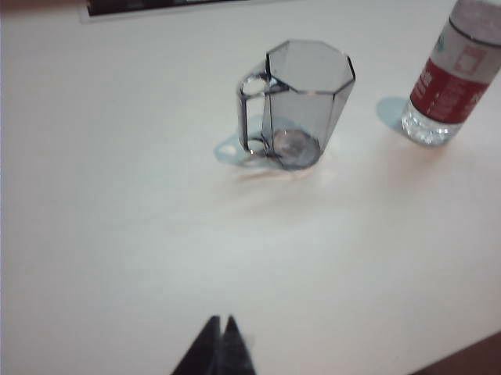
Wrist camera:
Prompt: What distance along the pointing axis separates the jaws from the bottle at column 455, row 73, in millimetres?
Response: Around 293 millimetres to go.

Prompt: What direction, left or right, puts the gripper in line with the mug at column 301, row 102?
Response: Right.

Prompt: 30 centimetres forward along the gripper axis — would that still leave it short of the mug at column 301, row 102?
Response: No.

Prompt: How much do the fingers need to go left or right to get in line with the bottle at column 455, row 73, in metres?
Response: Looks like 0.198 metres to the right.

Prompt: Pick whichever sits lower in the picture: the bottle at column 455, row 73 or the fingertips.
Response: In the picture, the fingertips appear lower than the bottle at column 455, row 73.

